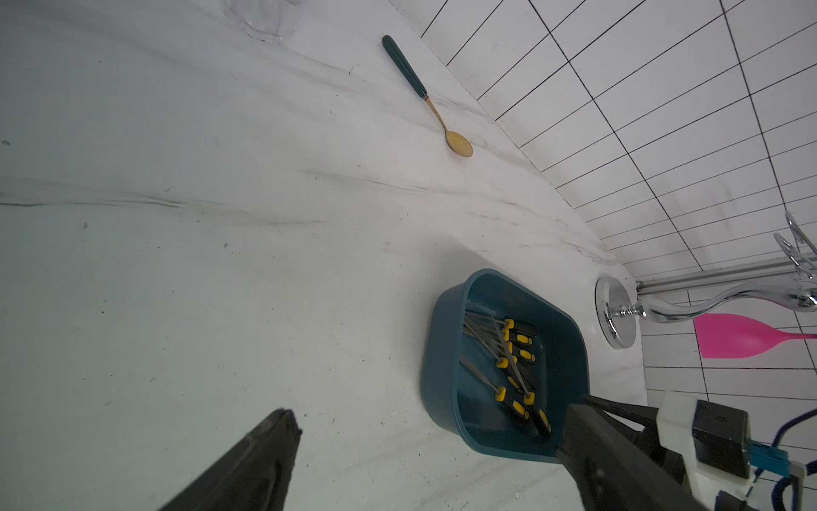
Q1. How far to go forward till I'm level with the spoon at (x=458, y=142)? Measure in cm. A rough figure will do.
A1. ~40 centimeters.

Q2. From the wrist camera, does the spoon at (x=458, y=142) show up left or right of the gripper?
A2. Right.

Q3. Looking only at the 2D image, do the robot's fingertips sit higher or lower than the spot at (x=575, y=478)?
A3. Higher.

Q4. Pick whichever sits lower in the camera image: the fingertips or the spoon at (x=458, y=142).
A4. The fingertips.

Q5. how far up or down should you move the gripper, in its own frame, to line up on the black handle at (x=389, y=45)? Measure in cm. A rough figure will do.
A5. 15 centimeters up.

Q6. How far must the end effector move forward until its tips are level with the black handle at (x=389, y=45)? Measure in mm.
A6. ~402 millimeters.

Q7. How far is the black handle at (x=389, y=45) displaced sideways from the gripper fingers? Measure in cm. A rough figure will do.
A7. 4 centimeters to the left.

